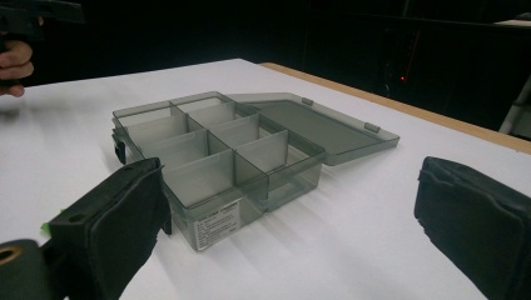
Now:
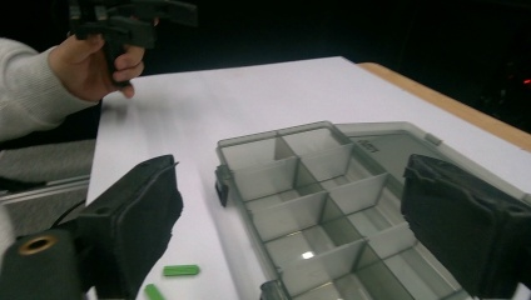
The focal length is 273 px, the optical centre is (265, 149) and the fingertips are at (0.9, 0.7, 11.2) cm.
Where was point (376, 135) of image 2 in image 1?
[263, 103]
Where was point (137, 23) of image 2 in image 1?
[12, 9]
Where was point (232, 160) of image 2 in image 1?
[129, 126]
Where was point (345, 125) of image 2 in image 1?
[234, 95]
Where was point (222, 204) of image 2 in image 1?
[121, 161]
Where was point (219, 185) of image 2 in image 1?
[116, 145]
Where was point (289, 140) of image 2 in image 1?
[184, 109]
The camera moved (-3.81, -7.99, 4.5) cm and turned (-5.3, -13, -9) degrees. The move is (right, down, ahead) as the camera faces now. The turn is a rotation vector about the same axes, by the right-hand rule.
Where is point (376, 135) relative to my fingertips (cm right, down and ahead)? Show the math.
In image 1: (263, 103)
Lens distortion: small
Without the rotation = (263, 103) rotated by (5.3, 13, 9) degrees = (336, 80)
Parallax in y = 80 - 135 = -55 px
Pixels from centre = 80 - 149 = -69 px
Depth = (focal length × move down - pixels from centre × move ahead) / parallax = (273 × (-7.99) - (-69) × 4.5) / (-55) = (-2181.27 - (-310.5)) / (-55) = -1870.77 / (-55) = 34.0 cm
Right of the camera = (x - centre x) × depth / focal length = (376 - 265) × 34.0 / 273 = 13.8 cm
Down from the camera = (y - centre y) × depth / focal length = (135 - 149) × 34.0 / 273 = -1.7 cm
Offset = (right, down, depth) - fingertips = (13.8, -1.7, 34.0) - (0.9, 0.7, 11.2) = (12.9, -2.4, 22.8) cm
Between the fingers? no
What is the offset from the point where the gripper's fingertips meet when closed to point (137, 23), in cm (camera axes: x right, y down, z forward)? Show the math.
In image 1: (12, 9)
Lens distortion: small
Without the rotation = (12, 9) rotated by (5.3, 13, 9) degrees = (121, -30)
Parallax in y = -30 - 23 = -53 px
Pixels from centre = -30 - 149 = -179 px
Depth = (focal length × move down - pixels from centre × move ahead) / parallax = (273 × (-7.99) - (-179) × 4.5) / (-53) = (-2181.27 - (-805.5)) / (-53) = -1375.77 / (-53) = 26.0 cm
Right of the camera ≈ -12.3 cm
Down from the camera ≈ -12.2 cm
Offset = (right, down, depth) - fingertips = (-12.3, -12.2, 26.0) - (0.9, 0.7, 11.2) = (-13.2, -12.9, 14.8) cm
Between the fingers? no
